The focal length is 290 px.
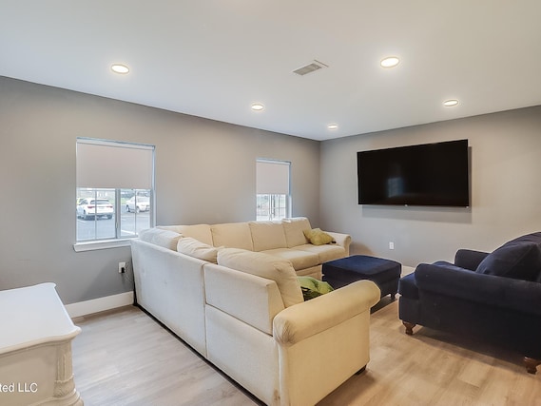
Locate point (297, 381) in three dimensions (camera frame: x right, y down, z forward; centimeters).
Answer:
(15, 100, 165)

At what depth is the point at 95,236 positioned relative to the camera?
11.2 ft

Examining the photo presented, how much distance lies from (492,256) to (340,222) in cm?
333

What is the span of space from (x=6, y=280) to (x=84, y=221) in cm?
89

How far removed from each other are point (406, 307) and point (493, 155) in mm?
2752

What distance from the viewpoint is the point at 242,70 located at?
8.80 ft

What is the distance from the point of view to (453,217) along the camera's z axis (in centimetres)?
451

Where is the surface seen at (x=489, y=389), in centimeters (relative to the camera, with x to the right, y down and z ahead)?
(152, 130, 211)

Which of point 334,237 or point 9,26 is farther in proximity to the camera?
point 334,237

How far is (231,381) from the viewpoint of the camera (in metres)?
2.11

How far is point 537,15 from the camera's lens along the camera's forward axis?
75.8 inches

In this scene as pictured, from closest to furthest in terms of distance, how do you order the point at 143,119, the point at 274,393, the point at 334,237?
1. the point at 274,393
2. the point at 143,119
3. the point at 334,237

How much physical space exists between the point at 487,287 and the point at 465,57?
1.88 metres

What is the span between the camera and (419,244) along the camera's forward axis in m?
4.84

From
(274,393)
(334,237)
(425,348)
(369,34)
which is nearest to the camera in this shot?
(274,393)

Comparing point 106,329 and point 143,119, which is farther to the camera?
point 143,119

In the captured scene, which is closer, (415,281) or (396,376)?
(396,376)

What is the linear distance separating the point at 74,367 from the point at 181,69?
2647 millimetres

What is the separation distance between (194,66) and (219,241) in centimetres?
226

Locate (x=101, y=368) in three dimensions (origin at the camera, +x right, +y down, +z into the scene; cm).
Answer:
(-133, 130, 225)

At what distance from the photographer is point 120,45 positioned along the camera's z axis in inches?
86.2

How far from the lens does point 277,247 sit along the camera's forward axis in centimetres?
466

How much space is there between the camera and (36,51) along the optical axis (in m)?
2.28
